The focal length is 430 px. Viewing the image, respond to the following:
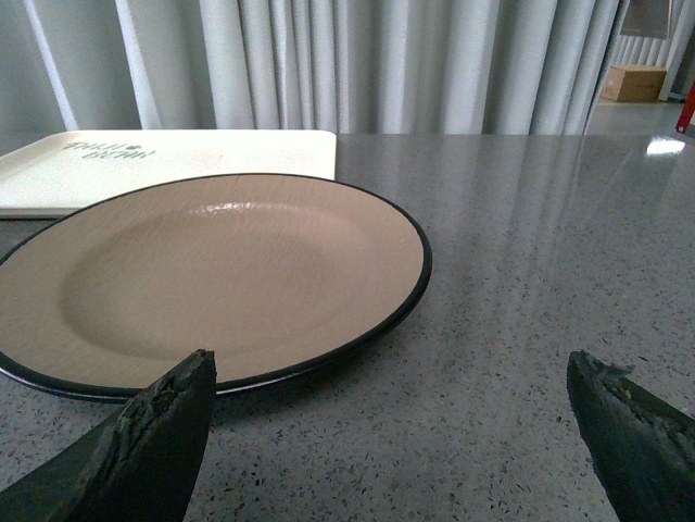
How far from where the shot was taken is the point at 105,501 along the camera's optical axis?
6.3 cm

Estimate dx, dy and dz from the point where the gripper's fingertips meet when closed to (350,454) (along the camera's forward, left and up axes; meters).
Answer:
(0.079, 0.007, -0.056)

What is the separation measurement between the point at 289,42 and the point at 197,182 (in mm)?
356

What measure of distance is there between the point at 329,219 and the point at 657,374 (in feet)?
0.68

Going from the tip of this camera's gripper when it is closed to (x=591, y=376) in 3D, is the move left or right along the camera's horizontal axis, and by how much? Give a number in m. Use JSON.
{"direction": "right", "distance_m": 0.044}

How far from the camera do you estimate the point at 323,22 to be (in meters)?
0.57

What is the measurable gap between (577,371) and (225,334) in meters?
0.17

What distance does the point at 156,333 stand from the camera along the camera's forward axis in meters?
0.23

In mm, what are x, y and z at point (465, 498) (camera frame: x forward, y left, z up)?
(163, -45, -88)

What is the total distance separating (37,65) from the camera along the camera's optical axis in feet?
2.06

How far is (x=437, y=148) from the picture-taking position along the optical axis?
597mm

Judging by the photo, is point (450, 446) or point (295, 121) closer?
point (450, 446)

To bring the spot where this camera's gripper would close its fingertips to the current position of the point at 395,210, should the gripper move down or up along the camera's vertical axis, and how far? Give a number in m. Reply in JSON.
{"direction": "up", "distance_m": 0.058}

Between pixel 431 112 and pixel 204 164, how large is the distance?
1.197ft

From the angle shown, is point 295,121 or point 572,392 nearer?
point 572,392

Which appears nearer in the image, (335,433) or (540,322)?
(335,433)

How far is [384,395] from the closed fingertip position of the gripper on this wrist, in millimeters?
114

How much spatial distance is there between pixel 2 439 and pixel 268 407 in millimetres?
114

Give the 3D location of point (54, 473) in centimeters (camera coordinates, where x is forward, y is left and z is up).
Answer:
(6.3, 4.3, -3.0)

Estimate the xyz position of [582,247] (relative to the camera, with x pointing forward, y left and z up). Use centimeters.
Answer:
(34.4, -18.7, 1.5)

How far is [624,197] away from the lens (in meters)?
0.44

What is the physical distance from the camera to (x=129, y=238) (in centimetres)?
27.7

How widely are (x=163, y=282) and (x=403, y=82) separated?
49.3 cm

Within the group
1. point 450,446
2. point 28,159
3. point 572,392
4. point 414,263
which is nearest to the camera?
point 572,392

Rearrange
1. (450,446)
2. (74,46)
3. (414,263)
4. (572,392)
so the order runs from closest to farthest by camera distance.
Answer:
(572,392)
(450,446)
(414,263)
(74,46)

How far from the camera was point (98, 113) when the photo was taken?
25.67 inches

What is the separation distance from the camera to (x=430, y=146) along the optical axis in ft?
1.97
